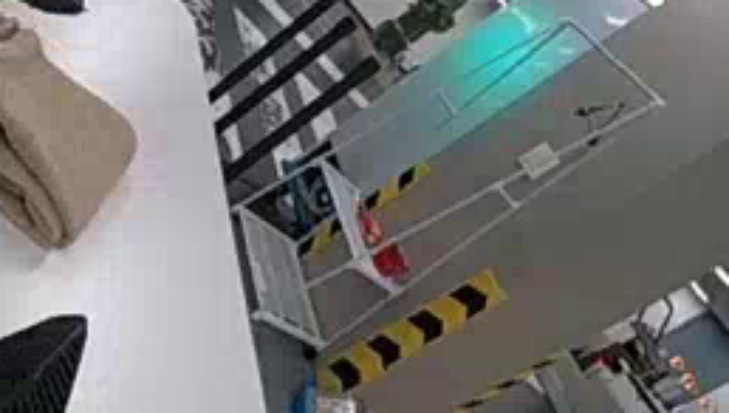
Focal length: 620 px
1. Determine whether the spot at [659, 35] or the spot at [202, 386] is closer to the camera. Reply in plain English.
The spot at [202, 386] is closest.
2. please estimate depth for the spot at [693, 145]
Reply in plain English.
Close to 2.06m.
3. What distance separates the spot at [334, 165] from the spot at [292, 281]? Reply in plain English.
Close to 0.66m.
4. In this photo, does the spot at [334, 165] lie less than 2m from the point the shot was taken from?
Nope
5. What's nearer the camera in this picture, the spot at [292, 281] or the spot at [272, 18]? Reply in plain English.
That would be the spot at [292, 281].
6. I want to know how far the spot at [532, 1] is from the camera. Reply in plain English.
2.81m from the camera.
